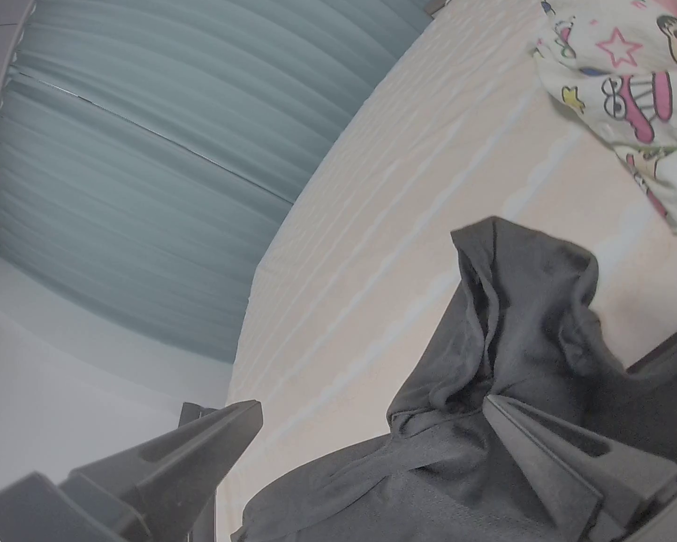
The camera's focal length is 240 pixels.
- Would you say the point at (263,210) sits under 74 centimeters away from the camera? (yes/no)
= No
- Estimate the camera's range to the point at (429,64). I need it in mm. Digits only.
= 444
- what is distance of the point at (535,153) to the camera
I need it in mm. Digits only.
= 145
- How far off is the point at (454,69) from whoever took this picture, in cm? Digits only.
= 32.2
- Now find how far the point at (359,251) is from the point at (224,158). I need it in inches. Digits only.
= 49.5
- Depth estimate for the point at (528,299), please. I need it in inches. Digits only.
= 4.1
